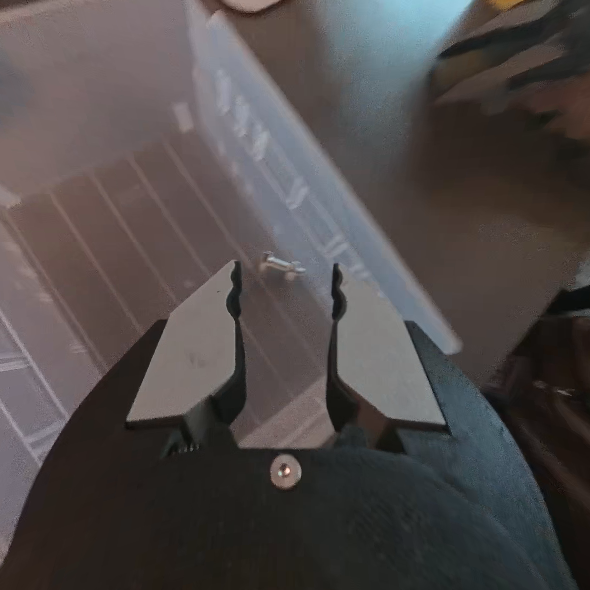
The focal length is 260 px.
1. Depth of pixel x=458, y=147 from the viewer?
12.3 inches.
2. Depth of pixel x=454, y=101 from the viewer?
12.6 inches.
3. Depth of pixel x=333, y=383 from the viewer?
2.9 inches.
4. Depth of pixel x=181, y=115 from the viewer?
9.1 inches.
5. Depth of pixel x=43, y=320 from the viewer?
7.1 inches.
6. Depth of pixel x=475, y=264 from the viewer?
11.4 inches.
